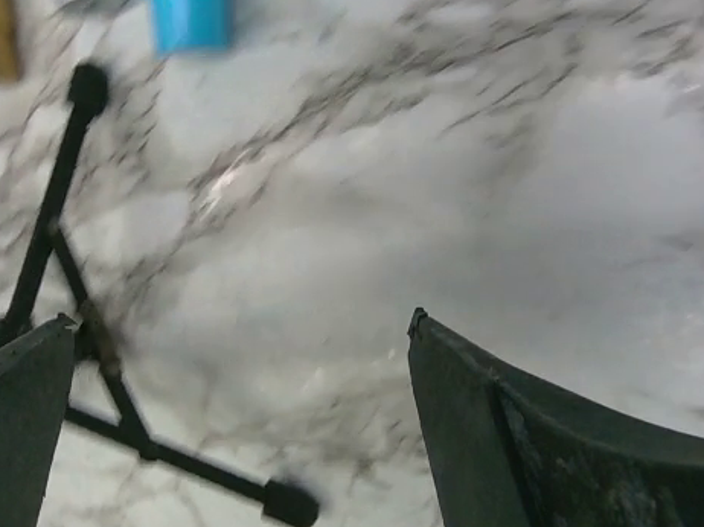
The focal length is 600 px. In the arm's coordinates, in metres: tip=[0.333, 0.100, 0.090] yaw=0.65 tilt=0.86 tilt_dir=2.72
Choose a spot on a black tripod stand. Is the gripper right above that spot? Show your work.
Black tripod stand: pixel (288, 503)
Spot straight below the gripper: (347, 283)
Error right in the picture ~ -0.019 m
Error up in the picture ~ -0.085 m
Picture right, in the arm's axes = (cos(yaw), sin(yaw)) = (cos(0.65), sin(0.65)) = (0.796, 0.605)
Picture up, in the arm's axes = (-sin(yaw), cos(yaw)) = (-0.605, 0.796)
Move = error right * picture right + error up * picture up = -0.019 * (0.796, 0.605) + (-0.085) * (-0.605, 0.796) = (0.036, -0.079) m
New position = tip + move = (0.333, 0.100) + (0.036, -0.079) = (0.369, 0.021) m
Distance to move = sqrt(0.036**2 + (-0.079)**2) = 0.087 m
Lined up (within 0.02 m)? 0.087 >= 0.02, so no
